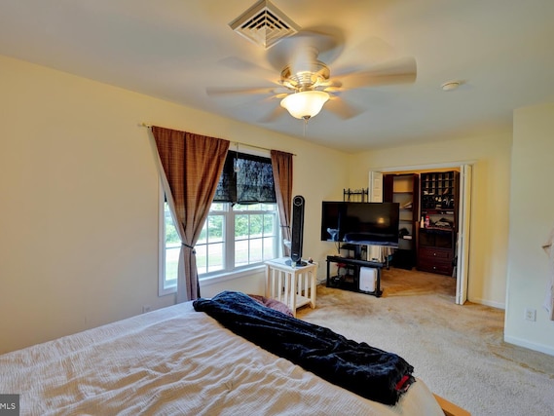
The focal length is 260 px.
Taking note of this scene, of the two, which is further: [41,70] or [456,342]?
[456,342]

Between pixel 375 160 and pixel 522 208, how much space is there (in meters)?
2.43

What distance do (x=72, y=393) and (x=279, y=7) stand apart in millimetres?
1980

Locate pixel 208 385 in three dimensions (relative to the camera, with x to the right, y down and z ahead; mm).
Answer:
(-302, 776, 1133)

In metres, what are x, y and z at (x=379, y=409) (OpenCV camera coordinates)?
(0.40, 0.79, 1.05)

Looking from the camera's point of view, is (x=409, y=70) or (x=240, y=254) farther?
(x=240, y=254)

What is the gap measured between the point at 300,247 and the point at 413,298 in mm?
1965

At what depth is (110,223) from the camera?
226 cm

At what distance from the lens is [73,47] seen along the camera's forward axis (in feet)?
5.34

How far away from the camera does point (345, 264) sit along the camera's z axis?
4544 mm

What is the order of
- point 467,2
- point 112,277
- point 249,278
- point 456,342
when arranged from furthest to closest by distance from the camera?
1. point 249,278
2. point 456,342
3. point 112,277
4. point 467,2

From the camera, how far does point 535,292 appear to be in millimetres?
2695

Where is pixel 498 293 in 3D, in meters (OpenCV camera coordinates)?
(3.05, 1.19, 3.80)

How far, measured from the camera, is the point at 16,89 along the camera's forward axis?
180 centimetres

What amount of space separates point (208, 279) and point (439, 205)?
194 inches

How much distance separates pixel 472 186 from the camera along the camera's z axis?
3935mm

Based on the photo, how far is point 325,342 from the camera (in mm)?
1445

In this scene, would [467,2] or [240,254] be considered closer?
[467,2]

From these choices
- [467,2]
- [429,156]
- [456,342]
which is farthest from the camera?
[429,156]

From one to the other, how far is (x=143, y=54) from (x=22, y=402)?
194 centimetres

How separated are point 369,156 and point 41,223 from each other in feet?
15.8

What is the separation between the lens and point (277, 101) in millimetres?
2503

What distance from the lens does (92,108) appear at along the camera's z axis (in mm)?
2138
